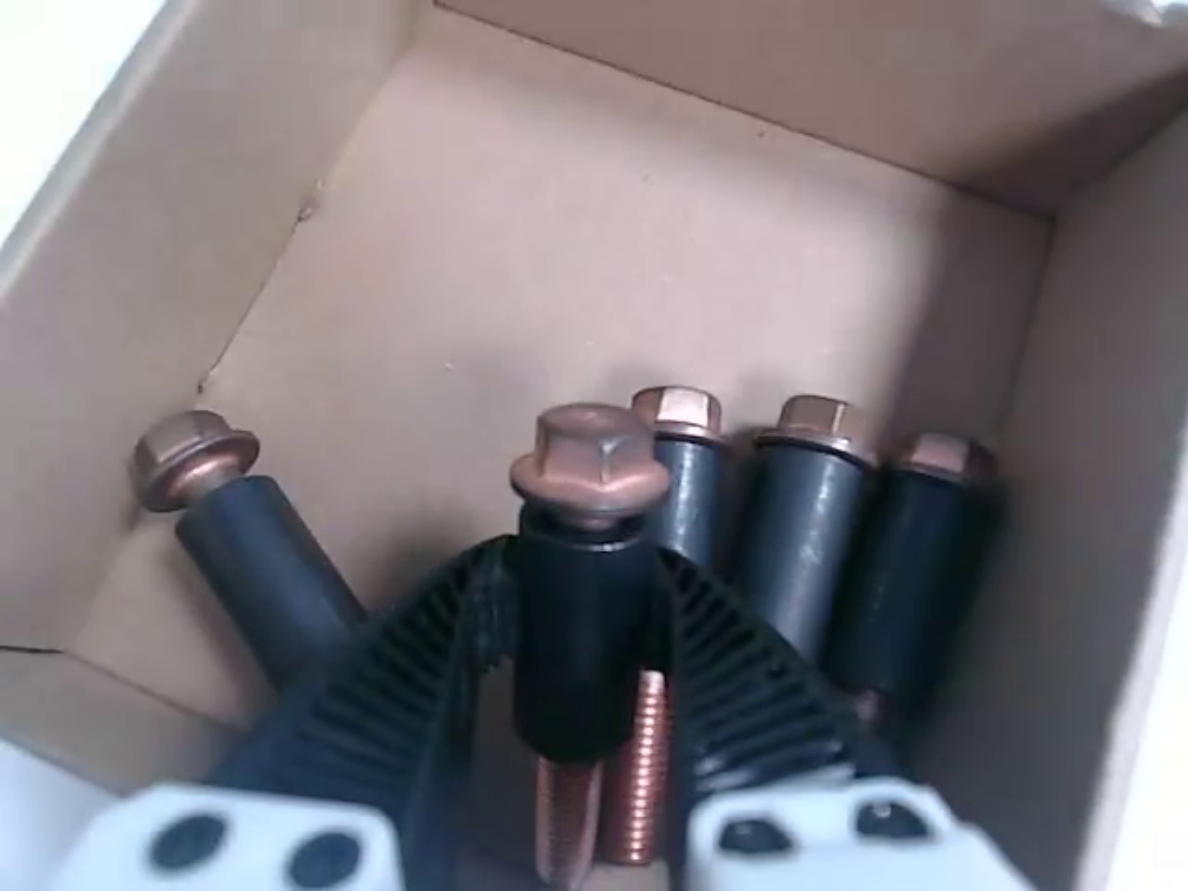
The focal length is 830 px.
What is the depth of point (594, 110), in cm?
19.5
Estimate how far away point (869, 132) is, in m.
0.187
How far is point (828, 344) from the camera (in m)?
0.181
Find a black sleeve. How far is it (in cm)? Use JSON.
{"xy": [580, 650], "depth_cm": 12.1}
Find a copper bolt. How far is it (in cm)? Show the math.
Location: (589, 459)
Endpoints: (537, 430), (656, 503)
Size in the image = √((656 − 537)² + (503 − 430)²) = 140 px
True size ≈ 2.0 cm
Distance = focal length × true size ÷ size in the image = 830 × 2.0 ÷ 140 = 11.9 cm
